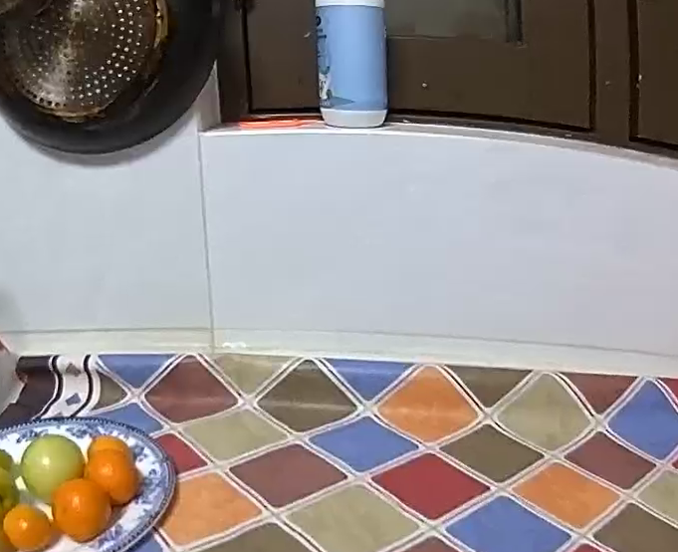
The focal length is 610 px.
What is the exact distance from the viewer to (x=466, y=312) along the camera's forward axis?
1.814ft

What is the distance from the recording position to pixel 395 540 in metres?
0.367

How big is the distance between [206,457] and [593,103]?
496 mm

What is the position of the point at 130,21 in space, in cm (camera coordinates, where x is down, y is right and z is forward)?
(-21.4, -15.3, 44.8)

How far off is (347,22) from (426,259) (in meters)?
0.216

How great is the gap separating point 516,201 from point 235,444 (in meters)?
0.318

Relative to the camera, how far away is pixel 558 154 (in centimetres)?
51.2

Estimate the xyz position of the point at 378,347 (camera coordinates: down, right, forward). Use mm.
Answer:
(64, 36, 560)

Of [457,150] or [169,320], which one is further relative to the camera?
[169,320]

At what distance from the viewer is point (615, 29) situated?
54.0 cm

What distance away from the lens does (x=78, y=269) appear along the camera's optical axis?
553 mm

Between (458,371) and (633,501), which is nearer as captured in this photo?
(633,501)

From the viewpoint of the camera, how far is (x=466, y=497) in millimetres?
418

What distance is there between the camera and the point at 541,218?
0.527 m

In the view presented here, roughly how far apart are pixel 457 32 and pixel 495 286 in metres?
0.246

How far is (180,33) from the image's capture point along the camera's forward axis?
461 mm

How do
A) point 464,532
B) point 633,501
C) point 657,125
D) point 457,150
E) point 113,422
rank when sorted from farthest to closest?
point 657,125
point 457,150
point 113,422
point 633,501
point 464,532
